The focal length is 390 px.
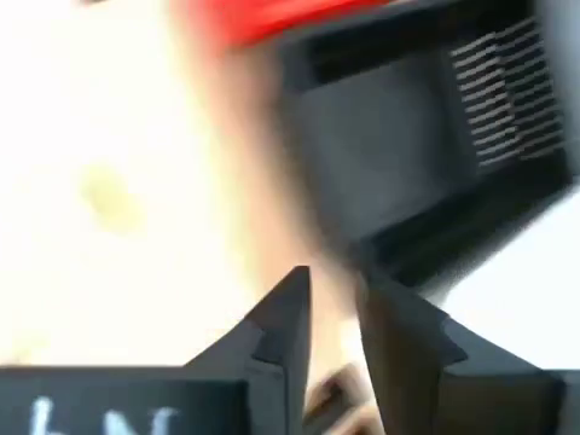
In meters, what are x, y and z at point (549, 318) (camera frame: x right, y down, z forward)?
(0.325, 0.127, 0.476)

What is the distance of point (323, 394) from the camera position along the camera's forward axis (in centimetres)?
38.8

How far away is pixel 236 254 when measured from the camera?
0.353 meters

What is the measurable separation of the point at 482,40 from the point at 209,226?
330mm

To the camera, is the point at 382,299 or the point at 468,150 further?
the point at 468,150

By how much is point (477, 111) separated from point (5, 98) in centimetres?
42.4

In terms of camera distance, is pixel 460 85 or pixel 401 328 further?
pixel 460 85

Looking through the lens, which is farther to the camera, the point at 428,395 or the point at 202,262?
the point at 202,262

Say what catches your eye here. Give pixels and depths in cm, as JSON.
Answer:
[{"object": "black basket", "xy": [423, 134], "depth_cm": 39.5}]

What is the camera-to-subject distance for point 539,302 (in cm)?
47.7

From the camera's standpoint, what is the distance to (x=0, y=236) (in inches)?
10.86

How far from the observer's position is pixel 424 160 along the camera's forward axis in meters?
0.397

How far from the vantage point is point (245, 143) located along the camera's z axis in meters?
0.355

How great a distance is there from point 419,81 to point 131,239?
309 millimetres

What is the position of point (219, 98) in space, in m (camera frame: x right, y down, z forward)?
(-0.061, -0.104, 0.343)

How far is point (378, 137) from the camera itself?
374 mm

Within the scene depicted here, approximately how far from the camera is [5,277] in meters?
0.277

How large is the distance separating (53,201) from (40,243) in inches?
1.25
